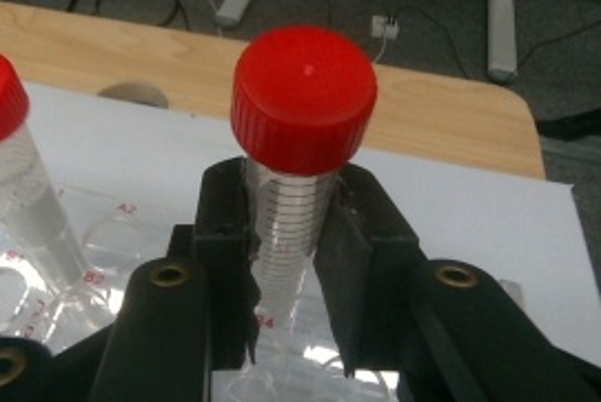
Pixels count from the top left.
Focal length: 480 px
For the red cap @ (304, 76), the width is 1.6 cm.
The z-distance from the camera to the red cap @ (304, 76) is 5.7 cm.
